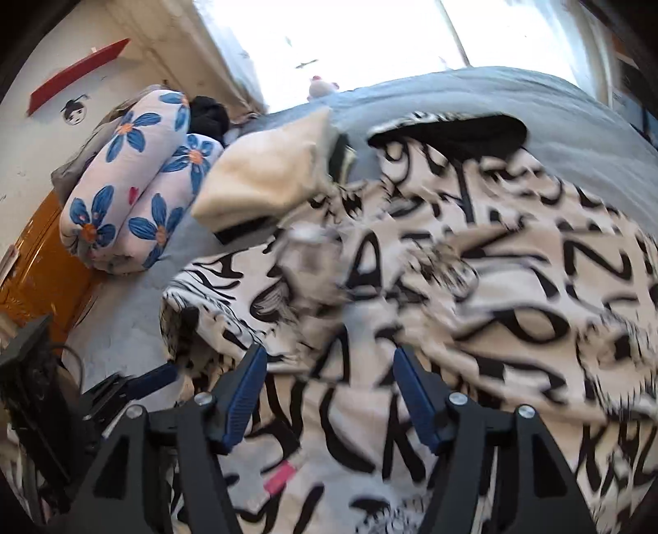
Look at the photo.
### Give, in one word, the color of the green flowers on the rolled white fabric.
Blue

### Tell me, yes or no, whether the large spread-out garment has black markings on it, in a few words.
Yes, it has black markings.

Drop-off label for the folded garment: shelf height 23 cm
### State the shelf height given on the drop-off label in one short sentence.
The shelf height is 23 cm.

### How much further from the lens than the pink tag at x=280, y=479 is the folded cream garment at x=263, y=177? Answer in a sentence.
Measured from the camera, the folded cream garment at x=263, y=177 sits behind the pink tag at x=280, y=479 by 23.8 cm.

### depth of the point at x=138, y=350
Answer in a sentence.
The camera sees the point at x=138, y=350 at a depth of 38.0 cm.

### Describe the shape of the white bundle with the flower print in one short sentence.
It is rolled into a rounded, elongated bundle.

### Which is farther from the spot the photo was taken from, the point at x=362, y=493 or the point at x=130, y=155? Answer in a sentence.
From the camera's viewpoint, the farther of the point at x=362, y=493 and the point at x=130, y=155 is the point at x=130, y=155.

